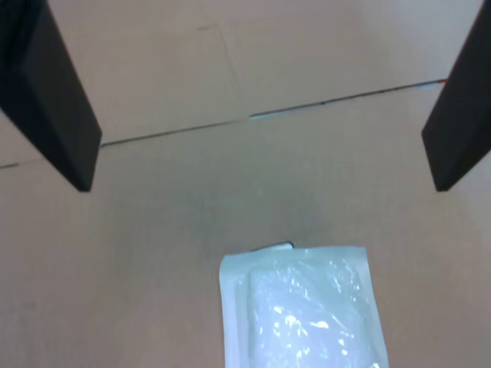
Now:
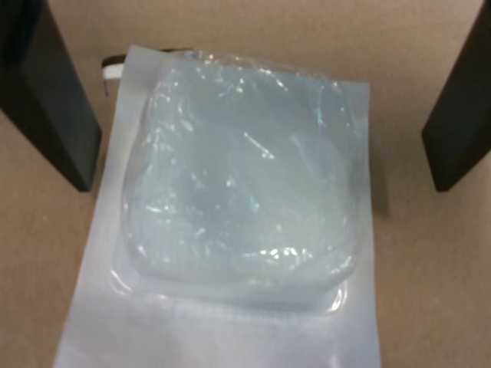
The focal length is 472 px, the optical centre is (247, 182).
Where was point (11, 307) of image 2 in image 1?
out of view
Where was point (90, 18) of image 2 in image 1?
[228, 227]
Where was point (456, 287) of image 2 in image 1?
out of view
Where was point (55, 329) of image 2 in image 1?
out of view
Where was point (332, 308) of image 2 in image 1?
out of view
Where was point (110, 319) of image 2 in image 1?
out of view
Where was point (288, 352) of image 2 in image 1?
out of view
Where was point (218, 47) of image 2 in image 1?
[306, 238]
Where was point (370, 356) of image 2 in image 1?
out of view
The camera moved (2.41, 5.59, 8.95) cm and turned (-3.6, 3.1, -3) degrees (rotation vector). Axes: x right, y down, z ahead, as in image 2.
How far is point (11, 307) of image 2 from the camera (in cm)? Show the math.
Match in image 1: out of view, so can't triangulate
Estimated depth ≈ 10.6 cm
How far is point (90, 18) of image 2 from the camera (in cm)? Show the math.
Match in image 1: (228, 227)
Lens distortion: small
Without the rotation = (228, 227) rotated by (3.6, -3.1, 3) degrees = (201, 196)
Disparity in y = 196 - 18 = 178 px
Pixels from centre = 196 - 182 = 14 px
Depth = (focal length × move down - pixels from centre × move ahead) / disparity = (472 × 5.59 - 14 × 8.95) / 178 = (2638.48 - 125.3) / 178 = 2513.18 / 178 = 14.1 cm
